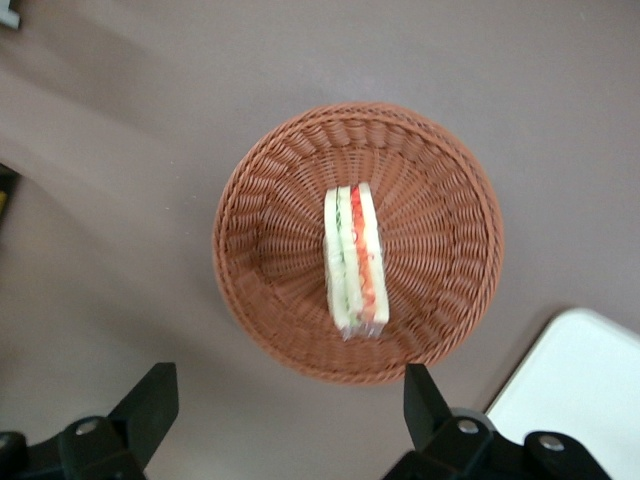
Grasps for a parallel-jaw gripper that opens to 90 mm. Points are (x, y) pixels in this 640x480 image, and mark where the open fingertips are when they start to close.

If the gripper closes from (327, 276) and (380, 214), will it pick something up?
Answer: No

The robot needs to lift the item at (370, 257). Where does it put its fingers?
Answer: [[312, 277], [401, 269]]

